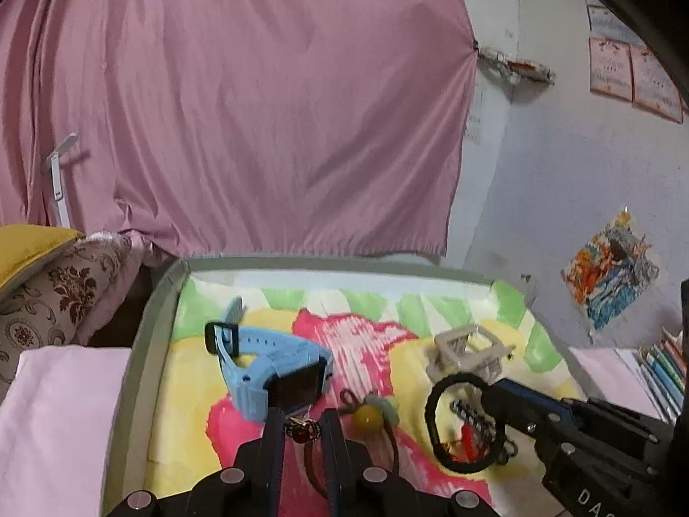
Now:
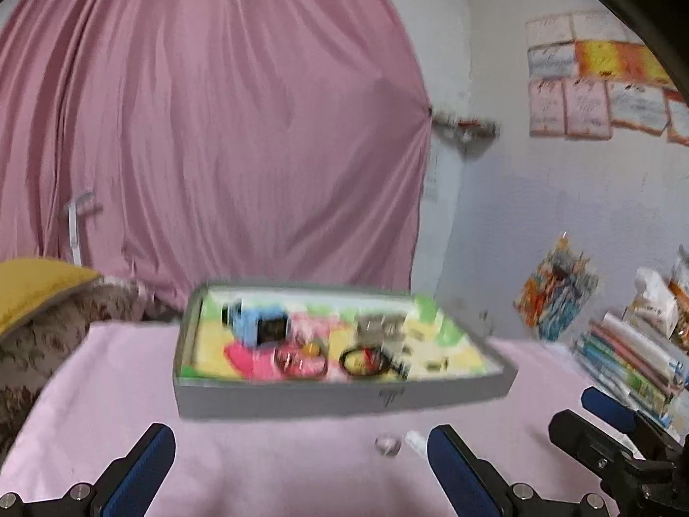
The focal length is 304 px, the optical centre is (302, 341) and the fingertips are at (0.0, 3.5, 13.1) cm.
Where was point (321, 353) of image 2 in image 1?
[386, 426]
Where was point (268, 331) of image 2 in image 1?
[288, 395]
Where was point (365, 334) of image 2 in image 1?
[449, 367]
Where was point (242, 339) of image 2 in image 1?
[241, 408]
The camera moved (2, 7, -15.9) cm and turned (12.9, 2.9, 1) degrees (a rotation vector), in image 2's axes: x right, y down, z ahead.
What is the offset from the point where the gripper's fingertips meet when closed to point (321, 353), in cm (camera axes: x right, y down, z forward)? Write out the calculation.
In image 1: (386, 426)
Lens distortion: small
With the camera's turn undone = (386, 426) rotated by (-12.9, -2.9, -1) degrees = (379, 503)
Parallax in y = 503 - 353 = 150 px
Pixels from centre = 503 - 341 = 162 px
Depth = (focal length * move down - pixels from centre * move ahead) / parallax = (304 * 7 - 162 * (-15.9)) / 150 = (2128 - (-2575.8)) / 150 = 4703.8 / 150 = 31.4 cm
Right of the camera = (x - centre x) * depth / focal length = (321 - 302) * 31.4 / 304 = 2.0 cm
Down from the camera = (y - centre y) * depth / focal length = (353 - 341) * 31.4 / 304 = 1.2 cm
From the fingertips = (right, down, depth) - fingertips = (2.0, 1.2, 31.4) - (0.0, 3.5, 13.1) = (2.0, -2.3, 18.3) cm
If I closed now, would that point be between the fingertips? no
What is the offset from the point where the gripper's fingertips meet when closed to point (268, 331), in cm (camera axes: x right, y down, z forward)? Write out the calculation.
In image 1: (288, 395)
Lens distortion: small
With the camera's turn undone = (288, 395) rotated by (-12.9, -2.9, -1) degrees = (273, 471)
Parallax in y = 471 - 331 = 140 px
Pixels from centre = 471 - 341 = 130 px
Depth = (focal length * move down - pixels from centre * move ahead) / parallax = (304 * 7 - 130 * (-15.9)) / 140 = (2128 - (-2067)) / 140 = 4195 / 140 = 30.0 cm
Right of the camera = (x - centre x) * depth / focal length = (268 - 302) * 30.0 / 304 = -3.4 cm
Down from the camera = (y - centre y) * depth / focal length = (331 - 341) * 30.0 / 304 = -1.0 cm
From the fingertips = (right, down, depth) - fingertips = (-3.4, -1.0, 30.0) - (0.0, 3.5, 13.1) = (-3.4, -4.5, 16.9) cm
If I closed now, would that point be between the fingertips? no
